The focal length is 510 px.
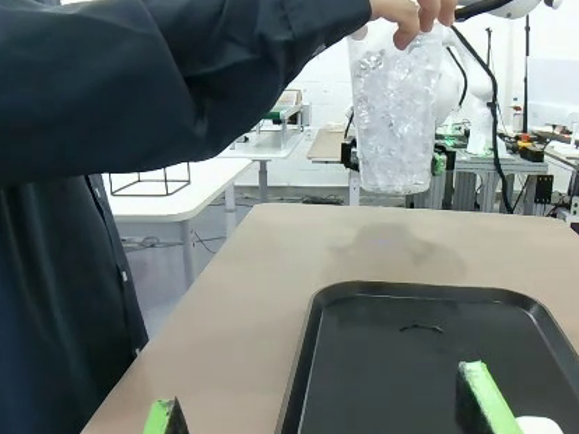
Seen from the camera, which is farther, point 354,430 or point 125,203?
point 125,203

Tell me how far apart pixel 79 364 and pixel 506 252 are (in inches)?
23.45

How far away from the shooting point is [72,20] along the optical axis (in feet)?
0.85

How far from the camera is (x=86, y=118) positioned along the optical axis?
0.27 m

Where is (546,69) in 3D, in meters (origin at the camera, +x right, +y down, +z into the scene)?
(1.270, -0.747, 2.228)

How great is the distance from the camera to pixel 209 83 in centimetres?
31.1

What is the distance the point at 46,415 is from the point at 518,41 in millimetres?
3795

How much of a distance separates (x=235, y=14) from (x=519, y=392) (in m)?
0.37

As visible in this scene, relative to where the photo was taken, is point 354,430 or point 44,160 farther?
point 354,430

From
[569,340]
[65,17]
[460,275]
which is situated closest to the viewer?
[65,17]

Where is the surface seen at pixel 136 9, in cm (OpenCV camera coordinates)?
(-9.0, -12.3, 27.2)

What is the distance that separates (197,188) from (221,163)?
0.29 metres

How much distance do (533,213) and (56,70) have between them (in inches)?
97.76

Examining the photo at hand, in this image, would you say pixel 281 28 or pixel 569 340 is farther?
pixel 569 340

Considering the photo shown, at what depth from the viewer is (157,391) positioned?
1.325 ft

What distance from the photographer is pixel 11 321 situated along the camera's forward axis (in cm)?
35.1

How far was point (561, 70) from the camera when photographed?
2.15m

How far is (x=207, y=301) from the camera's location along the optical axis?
0.57m

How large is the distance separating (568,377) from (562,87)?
2.24 m

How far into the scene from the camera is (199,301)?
1.865 feet

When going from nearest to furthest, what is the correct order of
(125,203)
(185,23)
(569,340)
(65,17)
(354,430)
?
(65,17) → (185,23) → (354,430) → (569,340) → (125,203)

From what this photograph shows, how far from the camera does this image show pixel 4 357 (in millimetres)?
346

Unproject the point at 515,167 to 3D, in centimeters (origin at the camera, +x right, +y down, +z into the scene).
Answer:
(103.5, -23.5, 216.2)
